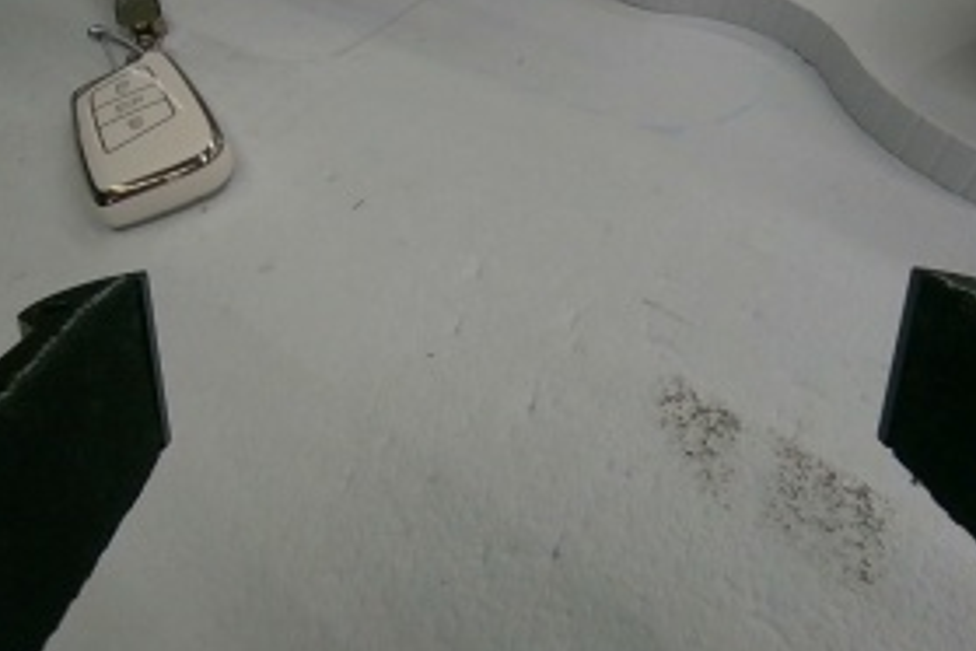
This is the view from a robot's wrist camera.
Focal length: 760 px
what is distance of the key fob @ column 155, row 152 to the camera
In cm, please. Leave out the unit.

21

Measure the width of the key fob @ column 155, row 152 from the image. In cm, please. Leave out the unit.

4

